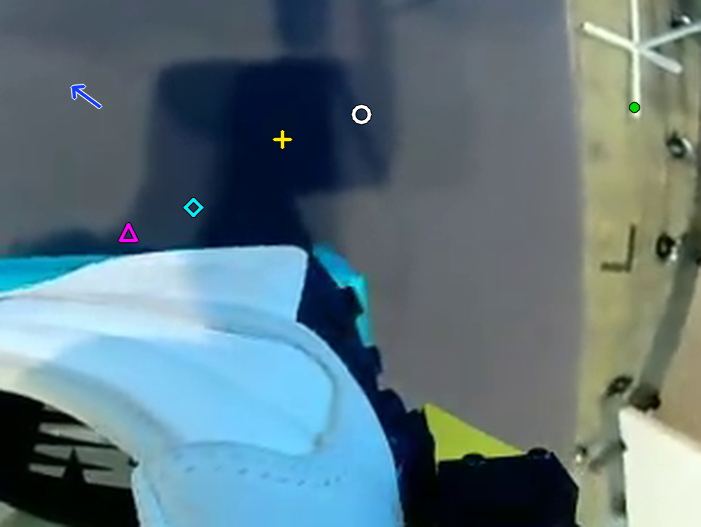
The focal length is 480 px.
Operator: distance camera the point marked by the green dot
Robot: 48.7 inches
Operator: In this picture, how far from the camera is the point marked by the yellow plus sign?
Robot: 13.7 inches
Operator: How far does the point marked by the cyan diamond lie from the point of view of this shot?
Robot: 13.5 inches
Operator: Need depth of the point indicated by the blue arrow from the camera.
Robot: 12.5 inches
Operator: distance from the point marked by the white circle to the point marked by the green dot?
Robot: 50.6 inches
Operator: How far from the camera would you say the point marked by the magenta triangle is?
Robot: 13.3 inches
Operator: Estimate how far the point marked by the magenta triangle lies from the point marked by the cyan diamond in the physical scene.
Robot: 2.2 inches
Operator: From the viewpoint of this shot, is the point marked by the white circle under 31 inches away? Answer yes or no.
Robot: yes
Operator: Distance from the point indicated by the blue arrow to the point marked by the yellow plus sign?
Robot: 7.0 inches
